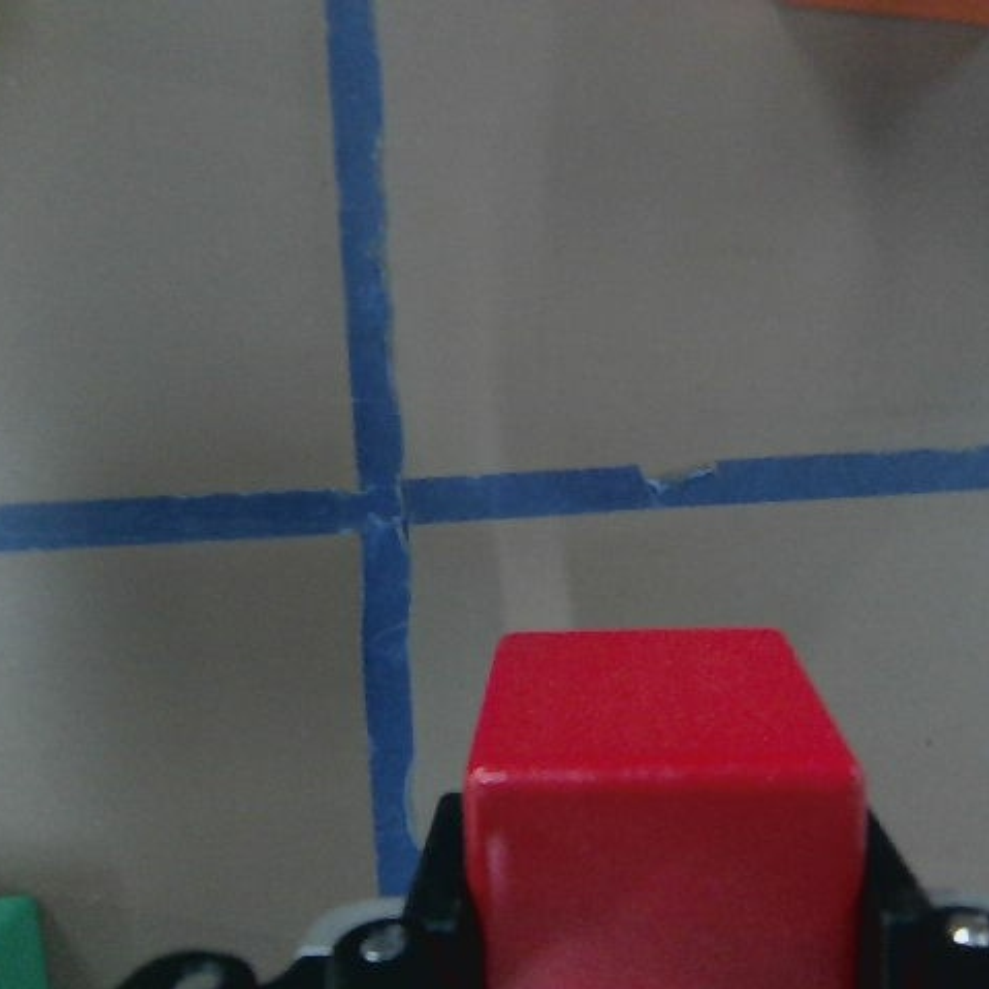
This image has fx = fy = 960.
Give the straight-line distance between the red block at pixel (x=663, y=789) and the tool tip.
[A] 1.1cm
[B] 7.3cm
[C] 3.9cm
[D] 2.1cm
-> C
